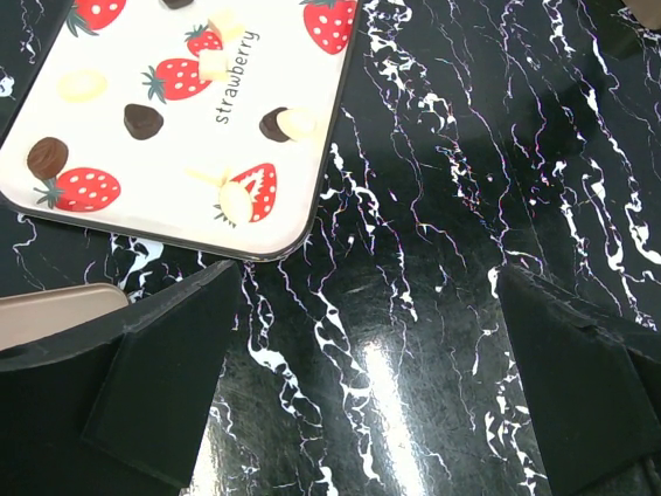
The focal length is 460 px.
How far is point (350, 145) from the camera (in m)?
0.440
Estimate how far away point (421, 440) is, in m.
0.370
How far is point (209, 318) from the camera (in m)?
0.124
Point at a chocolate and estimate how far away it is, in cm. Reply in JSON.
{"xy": [48, 156], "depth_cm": 37.6}
